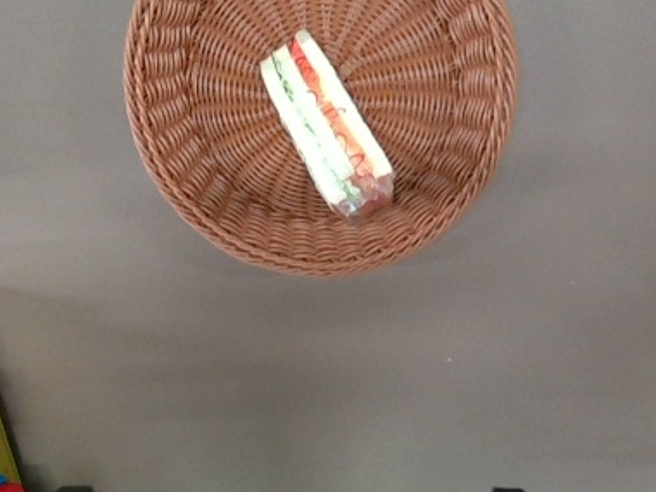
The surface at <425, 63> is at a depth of 21.2 inches.
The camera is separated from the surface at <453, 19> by 20.5 inches.
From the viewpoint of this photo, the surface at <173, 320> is 24.9 inches away.
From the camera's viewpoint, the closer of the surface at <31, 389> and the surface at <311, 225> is the surface at <311, 225>.
